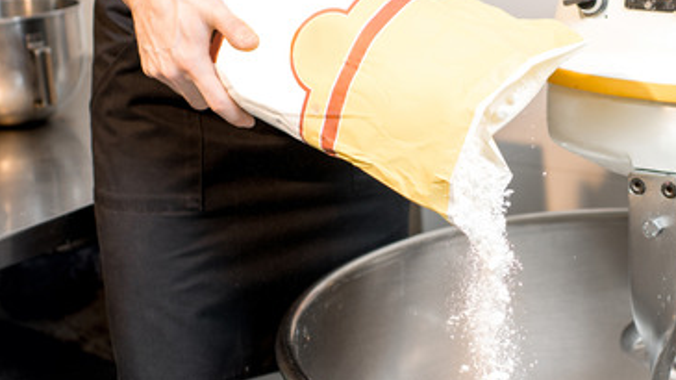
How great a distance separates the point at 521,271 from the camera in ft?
4.50

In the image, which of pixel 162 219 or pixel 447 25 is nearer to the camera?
pixel 447 25

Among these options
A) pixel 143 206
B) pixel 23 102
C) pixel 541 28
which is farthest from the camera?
pixel 23 102

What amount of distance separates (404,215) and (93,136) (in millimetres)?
375

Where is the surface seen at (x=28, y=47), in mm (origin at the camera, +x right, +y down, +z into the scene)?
(-425, -196, 1924)

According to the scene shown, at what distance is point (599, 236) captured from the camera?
138cm

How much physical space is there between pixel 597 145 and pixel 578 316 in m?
0.29

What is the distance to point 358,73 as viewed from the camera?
1.05 meters

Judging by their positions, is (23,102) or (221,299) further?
(23,102)

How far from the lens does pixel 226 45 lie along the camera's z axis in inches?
45.2

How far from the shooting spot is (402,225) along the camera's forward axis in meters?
1.64

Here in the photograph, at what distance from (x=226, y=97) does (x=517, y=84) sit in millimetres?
276

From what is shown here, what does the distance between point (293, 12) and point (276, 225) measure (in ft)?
1.51

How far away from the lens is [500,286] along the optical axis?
137cm

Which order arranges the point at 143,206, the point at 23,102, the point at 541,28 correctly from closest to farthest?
the point at 541,28
the point at 143,206
the point at 23,102

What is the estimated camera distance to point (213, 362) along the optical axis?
59.2 inches

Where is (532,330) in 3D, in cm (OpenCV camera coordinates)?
(20, 15, 139)

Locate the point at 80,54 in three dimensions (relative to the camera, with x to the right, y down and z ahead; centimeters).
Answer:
(-37, -19, 201)

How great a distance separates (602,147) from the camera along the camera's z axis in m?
1.16

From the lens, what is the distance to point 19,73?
1.95 metres

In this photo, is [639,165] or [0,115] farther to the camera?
[0,115]

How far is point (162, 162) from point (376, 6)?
0.46 metres

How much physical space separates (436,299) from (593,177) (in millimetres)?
720
